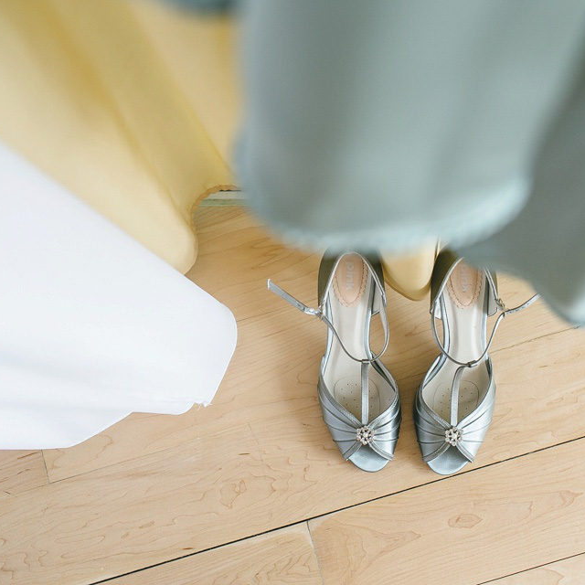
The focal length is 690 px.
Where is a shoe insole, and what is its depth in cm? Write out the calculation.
Pixel: (353, 337)
Endpoints: (345, 255), (358, 420)
Size in the image = sqrt((358 - 345)^2 + (420 - 255)^2) = 166 px
Real size ≈ 17.0 cm
Depth = focal length * real size / size in the image = 690 * 17.0 / 166 = 70.7 cm
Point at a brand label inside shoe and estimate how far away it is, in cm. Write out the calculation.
Pixel: (349, 280)
Endpoints: (346, 305), (352, 254)
Size in the image = sqrt((352 - 346)^2 + (305 - 254)^2) = 51 px
Real size ≈ 5.3 cm
Depth = focal length * real size / size in the image = 690 * 5.3 / 51 = 71.7 cm
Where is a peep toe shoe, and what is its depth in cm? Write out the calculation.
Pixel: (457, 366)
Endpoints: (448, 473), (466, 263)
Size in the image = sqrt((466 - 448)^2 + (473 - 263)^2) = 211 px
Real size ≈ 21.4 cm
Depth = focal length * real size / size in the image = 690 * 21.4 / 211 = 70.0 cm
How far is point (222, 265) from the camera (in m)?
0.753
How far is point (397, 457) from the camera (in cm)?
72.1
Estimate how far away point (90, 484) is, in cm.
72.4
